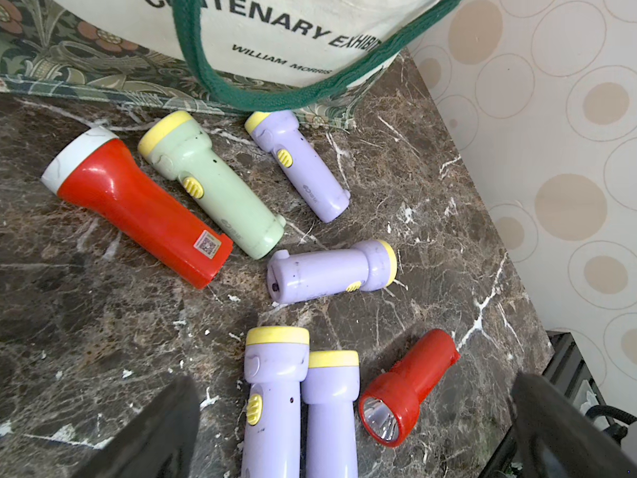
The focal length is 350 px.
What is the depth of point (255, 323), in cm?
28.1
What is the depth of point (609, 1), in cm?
51.2
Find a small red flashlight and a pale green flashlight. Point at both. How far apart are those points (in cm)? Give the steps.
Small red flashlight: pixel (406, 389), depth ≈ 29.4 cm
Pale green flashlight: pixel (215, 191), depth ≈ 26.8 cm
Difference in the image plane ≈ 21.4 cm
Depth difference = 29.4 − 26.8 = 2.6 cm
Distance = √(difference in the image plane² + depth difference²) = √(21.4² + 2.6²) = 21.6 cm
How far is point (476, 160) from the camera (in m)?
0.683
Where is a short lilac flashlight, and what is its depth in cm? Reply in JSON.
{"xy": [302, 164], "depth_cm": 33.6}
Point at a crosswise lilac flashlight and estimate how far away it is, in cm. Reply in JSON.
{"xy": [329, 268], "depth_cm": 30.1}
